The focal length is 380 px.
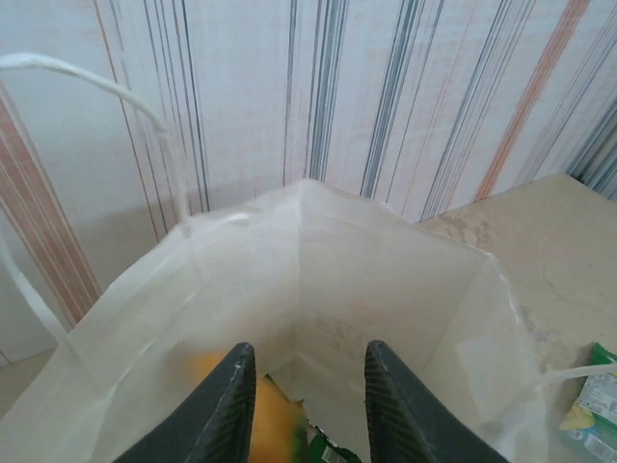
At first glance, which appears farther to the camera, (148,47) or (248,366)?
(148,47)

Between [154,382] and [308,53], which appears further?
[308,53]

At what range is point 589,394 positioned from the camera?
0.394 meters

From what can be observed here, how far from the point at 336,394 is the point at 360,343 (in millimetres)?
118

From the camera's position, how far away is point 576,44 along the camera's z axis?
50.6cm

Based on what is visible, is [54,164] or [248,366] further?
[54,164]

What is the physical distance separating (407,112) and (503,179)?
1.071 ft

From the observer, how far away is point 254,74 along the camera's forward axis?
1.049 ft

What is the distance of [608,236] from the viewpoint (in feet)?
2.038

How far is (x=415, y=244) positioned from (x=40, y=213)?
0.298 meters

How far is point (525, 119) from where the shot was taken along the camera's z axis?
1.867ft

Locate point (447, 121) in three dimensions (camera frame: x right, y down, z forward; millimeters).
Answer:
(185, -139, 483)

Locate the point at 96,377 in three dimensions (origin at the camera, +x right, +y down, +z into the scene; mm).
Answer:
(-93, 66, 166)

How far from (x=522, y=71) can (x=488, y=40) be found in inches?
4.04

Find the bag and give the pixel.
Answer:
(386,280)

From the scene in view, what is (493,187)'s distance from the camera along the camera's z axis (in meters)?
0.662

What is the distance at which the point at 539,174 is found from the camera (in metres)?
0.715

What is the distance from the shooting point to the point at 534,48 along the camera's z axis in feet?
1.548
